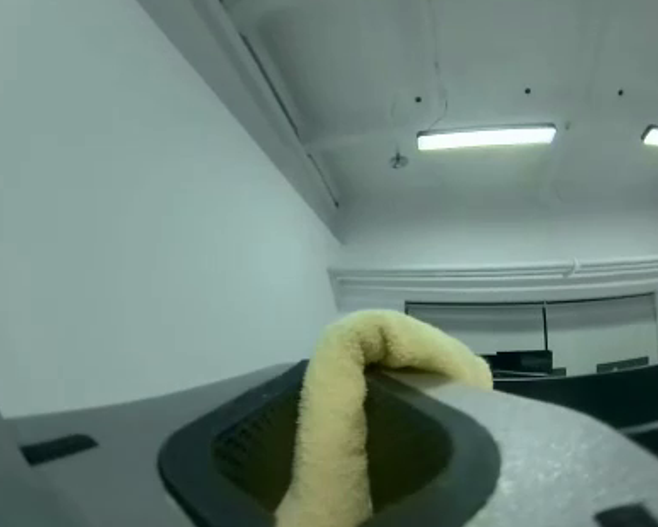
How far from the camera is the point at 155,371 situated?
3.317 feet

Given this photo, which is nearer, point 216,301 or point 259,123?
point 216,301

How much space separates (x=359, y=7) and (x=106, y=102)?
6.351 feet

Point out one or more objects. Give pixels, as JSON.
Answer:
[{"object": "cloth", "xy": [332, 475]}]

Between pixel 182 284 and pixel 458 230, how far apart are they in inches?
120.98

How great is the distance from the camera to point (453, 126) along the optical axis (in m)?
2.369

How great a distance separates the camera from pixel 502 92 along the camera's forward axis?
1.851m

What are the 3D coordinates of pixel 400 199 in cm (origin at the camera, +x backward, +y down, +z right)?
(-347.9, -89.7, 101.7)

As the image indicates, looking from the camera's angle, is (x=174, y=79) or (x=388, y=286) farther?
(x=388, y=286)

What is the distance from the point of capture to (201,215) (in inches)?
52.14

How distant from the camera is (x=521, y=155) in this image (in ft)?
7.854

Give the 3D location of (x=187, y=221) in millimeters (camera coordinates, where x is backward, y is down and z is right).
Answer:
(-1230, -207, -740)

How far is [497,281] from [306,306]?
2.266 metres

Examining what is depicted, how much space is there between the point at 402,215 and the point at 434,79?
5.957ft

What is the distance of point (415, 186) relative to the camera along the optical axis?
3292mm

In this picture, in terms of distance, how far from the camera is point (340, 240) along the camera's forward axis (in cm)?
366.8

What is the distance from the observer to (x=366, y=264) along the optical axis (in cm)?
341.3

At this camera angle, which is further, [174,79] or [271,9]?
[271,9]
